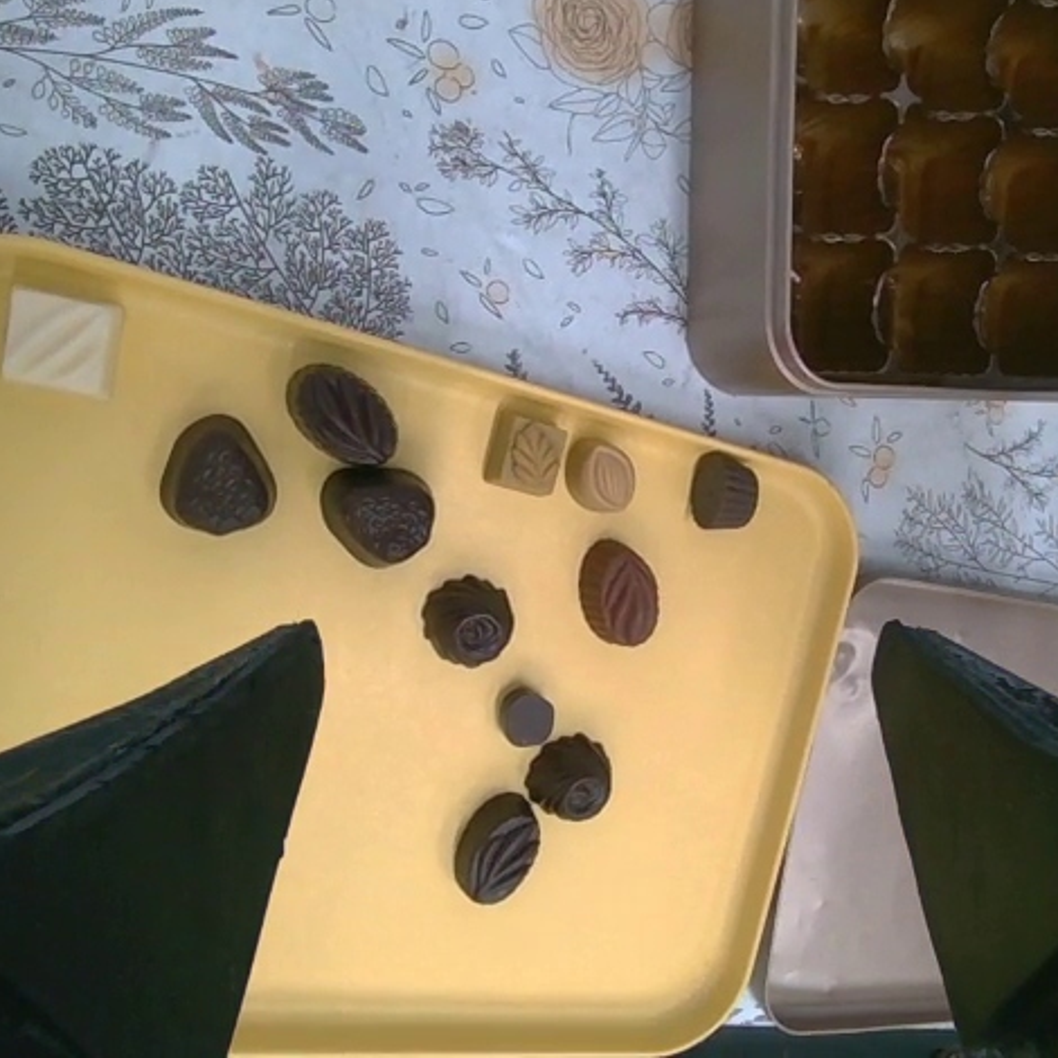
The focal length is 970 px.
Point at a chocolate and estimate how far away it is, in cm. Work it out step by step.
Position in the image: (377, 500)
Edges: (323, 516), (433, 516)
Apparent size = 433 - 323 = 110 px
Physical size ~ 3.2 cm
Depth = focal length * physical size / apparent size = 970 * 3.2 / 110 = 28.2 cm
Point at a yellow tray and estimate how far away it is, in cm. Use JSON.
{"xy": [12, 590], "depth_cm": 26.3}
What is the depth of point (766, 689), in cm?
36.4
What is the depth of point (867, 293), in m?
0.31
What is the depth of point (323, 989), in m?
0.31
